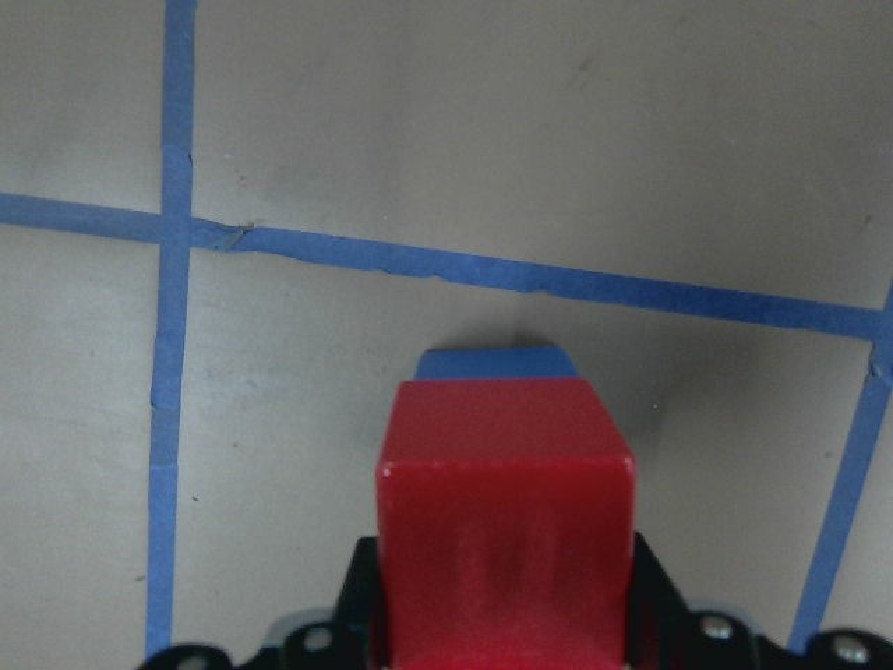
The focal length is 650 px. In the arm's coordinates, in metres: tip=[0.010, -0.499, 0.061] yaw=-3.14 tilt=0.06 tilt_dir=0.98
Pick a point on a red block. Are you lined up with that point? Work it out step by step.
Red block: pixel (503, 517)
Going straight down, the gripper lands at: (497, 570)
Error right in the image ≈ 0.000 m
Error up in the image ≈ 0.028 m
Image right, in the arm's axes = (cos(yaw), sin(yaw)) = (cos(-3.14), sin(-3.14)) = (-1.000, -0.002)
Image up, in the arm's axes = (-sin(yaw), cos(yaw)) = (0.002, -1.000)
Move = error right · image right + error up · image up = 0.000 · (-1.000, -0.002) + 0.028 · (0.002, -1.000) = (0.000, -0.028) m
Target = tip + move = (0.010, -0.499) + (0.000, -0.028) = (0.010, -0.527) m
Distance to move = √(0.000² + (-0.028)²) = 0.028 m
Lined up (within 0.02 m)? 0.028 ≥ 0.02, so no
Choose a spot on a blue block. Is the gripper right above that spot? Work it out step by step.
Blue block: pixel (496, 363)
Going straight down, the gripper lands at: (497, 570)
Error right in the image ≈ 0.002 m
Error up in the image ≈ 0.043 m
Image right, in the arm's axes = (cos(yaw), sin(yaw)) = (cos(-3.14), sin(-3.14)) = (-1.000, -0.002)
Image up, in the arm's axes = (-sin(yaw), cos(yaw)) = (0.002, -1.000)
Move = error right · image right + error up · image up = 0.002 · (-1.000, -0.002) + 0.043 · (0.002, -1.000) = (-0.002, -0.043) m
Target = tip + move = (0.010, -0.499) + (-0.002, -0.043) = (0.008, -0.542) m
Distance to move = √((-0.002)² + (-0.043)²) = 0.043 m
Lined up (within 0.02 m)? 0.043 ≥ 0.02, so no
